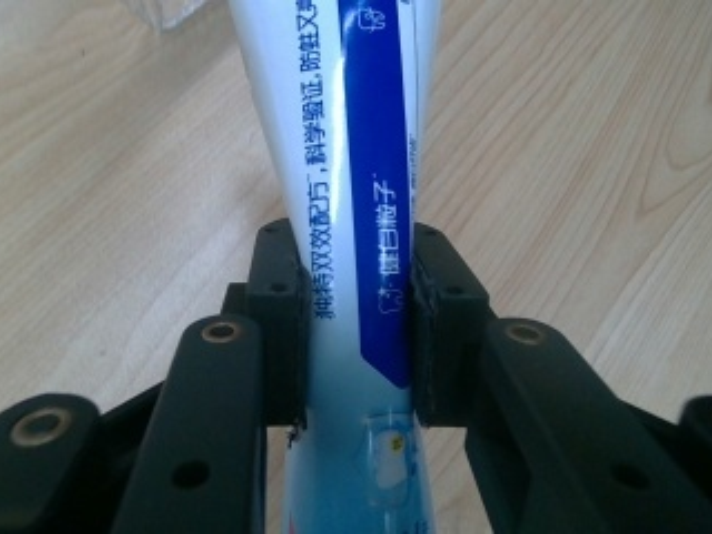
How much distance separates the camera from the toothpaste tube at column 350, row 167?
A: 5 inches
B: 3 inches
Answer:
B
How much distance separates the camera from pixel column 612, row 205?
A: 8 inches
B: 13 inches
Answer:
A
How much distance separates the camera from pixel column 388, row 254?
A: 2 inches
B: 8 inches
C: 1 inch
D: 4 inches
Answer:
D
